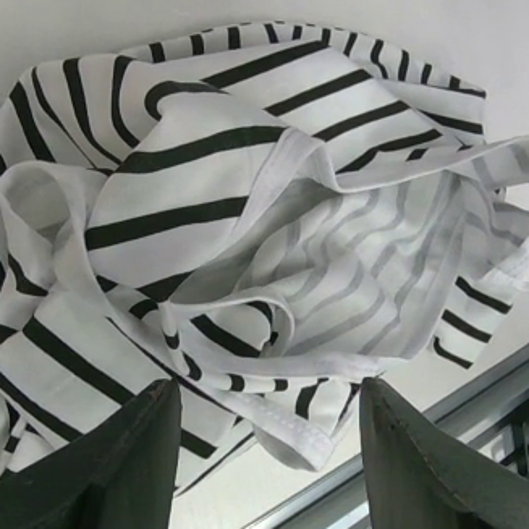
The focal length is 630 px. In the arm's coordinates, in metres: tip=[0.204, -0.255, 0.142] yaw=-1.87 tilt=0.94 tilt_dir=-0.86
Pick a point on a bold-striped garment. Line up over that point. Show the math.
Bold-striped garment: at (253, 214)
Spot straight below the gripper: (182, 364)
Gap right in the picture ≈ 0.017 m
Gap up in the picture ≈ 0.043 m
Picture right, in the arm's axes = (cos(yaw), sin(yaw)) = (cos(-1.87), sin(-1.87)) = (-0.295, -0.956)
Picture up, in the arm's axes = (-sin(yaw), cos(yaw)) = (0.956, -0.295)
Move = gap right × picture right + gap up × picture up = 0.017 × (-0.295, -0.956) + 0.043 × (0.956, -0.295) = (0.036, -0.029) m
Goal = tip + move = (0.204, -0.255) + (0.036, -0.029) = (0.240, -0.284) m
Distance to move = √(0.036² + (-0.029)²) = 0.046 m
Lined up already (within 0.02 m)? 0.046 ≥ 0.02, so no
